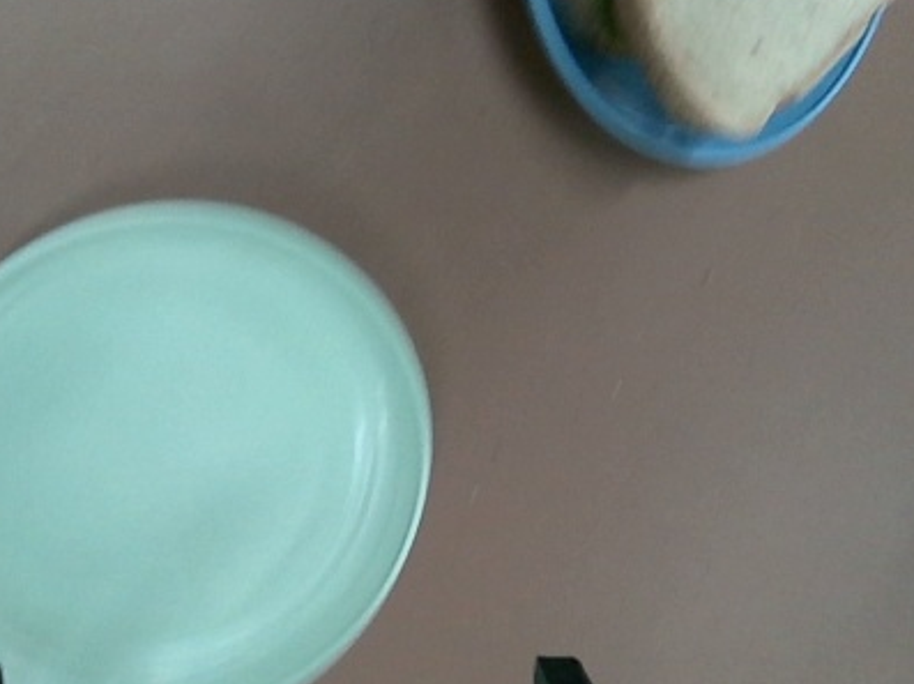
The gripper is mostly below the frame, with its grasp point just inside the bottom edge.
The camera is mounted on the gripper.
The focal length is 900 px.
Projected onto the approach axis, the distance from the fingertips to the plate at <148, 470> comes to 17.0 cm.
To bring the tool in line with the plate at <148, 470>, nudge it left.
